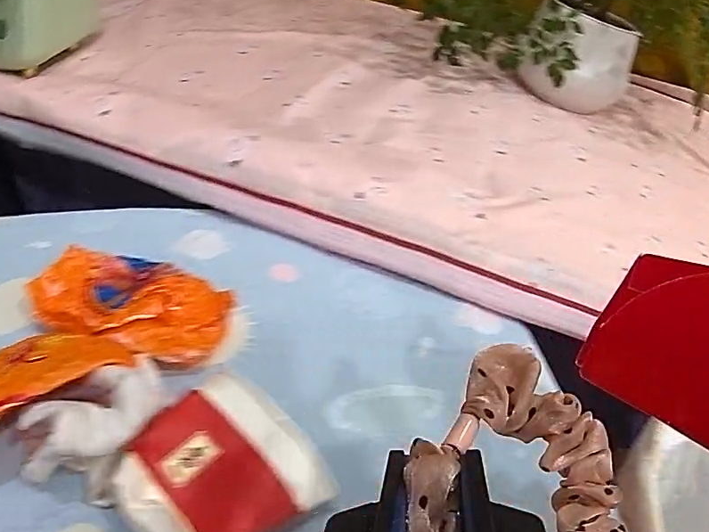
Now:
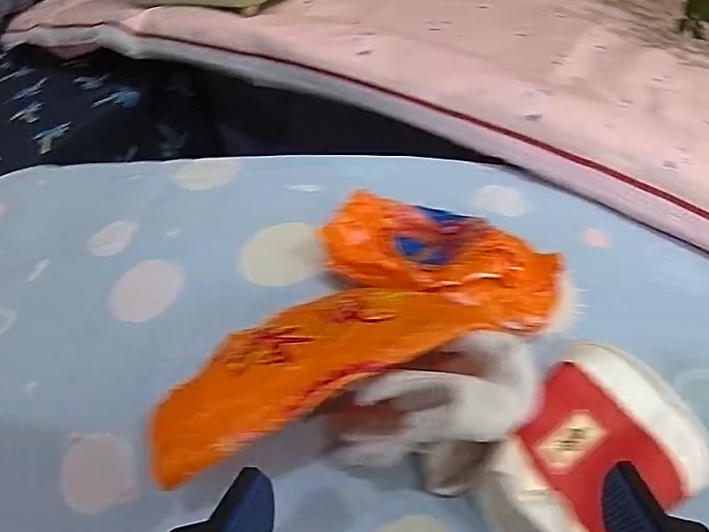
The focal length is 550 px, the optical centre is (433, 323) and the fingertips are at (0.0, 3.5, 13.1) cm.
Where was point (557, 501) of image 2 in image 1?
[171, 509]
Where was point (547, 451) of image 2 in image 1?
[169, 467]
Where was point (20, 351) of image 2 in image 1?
out of view
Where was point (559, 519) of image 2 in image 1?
[169, 524]
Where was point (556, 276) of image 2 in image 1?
[228, 312]
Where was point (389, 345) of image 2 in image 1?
[37, 380]
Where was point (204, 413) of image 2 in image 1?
out of view
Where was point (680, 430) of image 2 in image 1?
[290, 449]
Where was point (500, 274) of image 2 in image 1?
[156, 315]
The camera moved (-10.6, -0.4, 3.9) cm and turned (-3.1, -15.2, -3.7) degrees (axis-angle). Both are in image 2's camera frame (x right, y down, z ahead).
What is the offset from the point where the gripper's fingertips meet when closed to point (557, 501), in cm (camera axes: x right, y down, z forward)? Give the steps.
Match in image 1: (171, 509)
Lens distortion: too large to triangulate
Depth ~ 19.6 cm
Right of the camera ~ 4.6 cm
Down from the camera ~ 6.7 cm
From the fingertips = (right, down, depth) - fingertips = (4.6, 6.7, 19.6) - (0.0, 3.5, 13.1) = (4.6, 3.2, 6.5) cm
Would closing now pinch that exact spot? no
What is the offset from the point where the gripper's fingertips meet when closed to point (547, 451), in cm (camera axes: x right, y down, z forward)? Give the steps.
Match in image 1: (169, 467)
Lens distortion: too large to triangulate
Depth ~ 21.3 cm
Right of the camera ~ 4.6 cm
Down from the camera ~ 5.1 cm
From the fingertips = (right, down, depth) - fingertips = (4.6, 5.1, 21.3) - (0.0, 3.5, 13.1) = (4.6, 1.6, 8.2) cm
Would closing now pinch that exact spot? no
